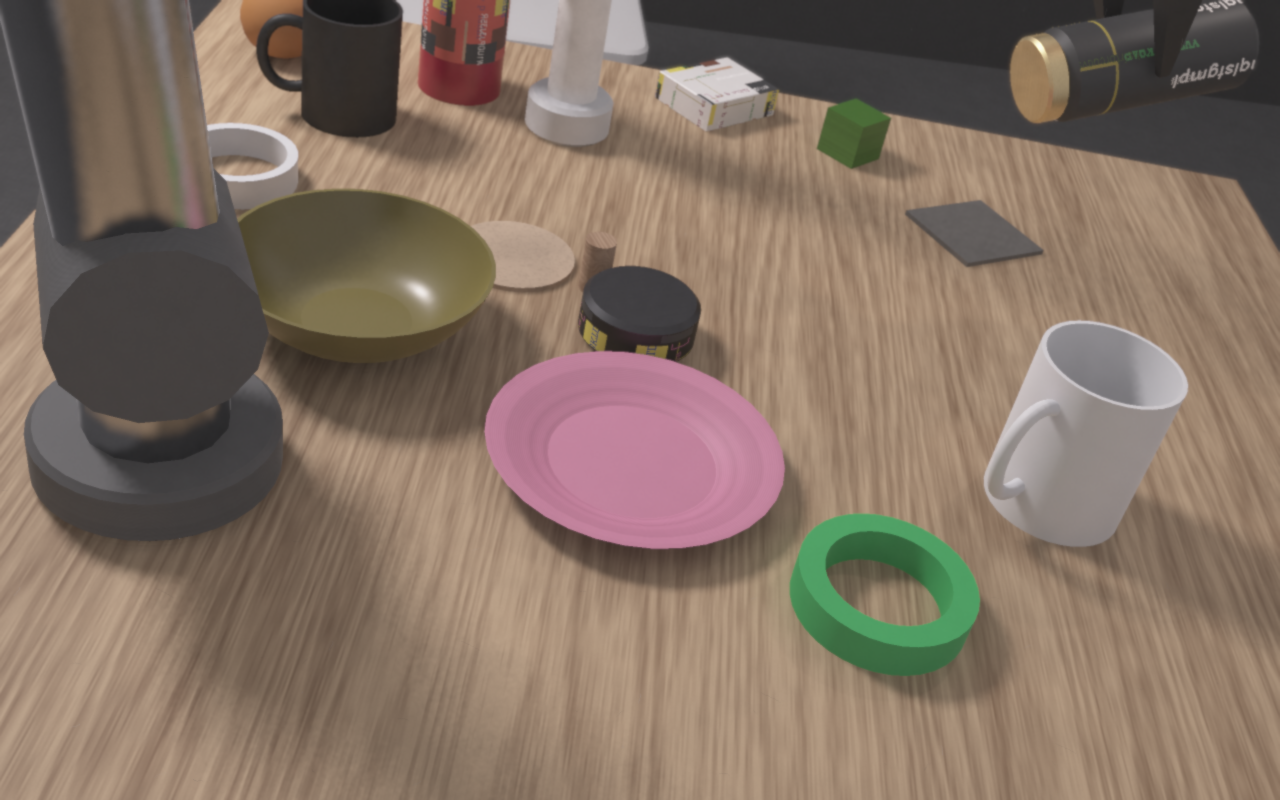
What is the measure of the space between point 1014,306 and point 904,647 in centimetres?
44.6

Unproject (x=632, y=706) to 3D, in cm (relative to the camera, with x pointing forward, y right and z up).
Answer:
(70.7, -0.4, -16.0)

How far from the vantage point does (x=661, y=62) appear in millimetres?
3352

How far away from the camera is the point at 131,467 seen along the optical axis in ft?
2.408

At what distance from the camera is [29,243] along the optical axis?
3.087ft

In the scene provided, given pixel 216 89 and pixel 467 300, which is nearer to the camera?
pixel 467 300

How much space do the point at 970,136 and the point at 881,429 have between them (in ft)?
1.733

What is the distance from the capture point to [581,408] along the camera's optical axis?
890 millimetres

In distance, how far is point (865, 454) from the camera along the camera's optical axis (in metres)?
0.911

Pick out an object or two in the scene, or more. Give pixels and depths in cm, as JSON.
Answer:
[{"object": "tile", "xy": [974, 233], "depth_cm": 117.8}, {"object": "cylinder", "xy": [596, 255], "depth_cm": 98.6}]

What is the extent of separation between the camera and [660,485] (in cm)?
84.4

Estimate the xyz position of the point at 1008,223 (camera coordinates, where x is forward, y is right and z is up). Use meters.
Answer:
(1.204, 0.328, 0.157)

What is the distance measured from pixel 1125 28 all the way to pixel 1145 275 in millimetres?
364

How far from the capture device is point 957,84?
11.682 ft

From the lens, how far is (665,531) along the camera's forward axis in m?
0.799

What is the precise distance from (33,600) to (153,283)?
0.599 feet

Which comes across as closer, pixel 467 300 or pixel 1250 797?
pixel 1250 797

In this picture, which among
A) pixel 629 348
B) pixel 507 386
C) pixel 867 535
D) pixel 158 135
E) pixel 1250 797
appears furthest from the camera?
pixel 629 348
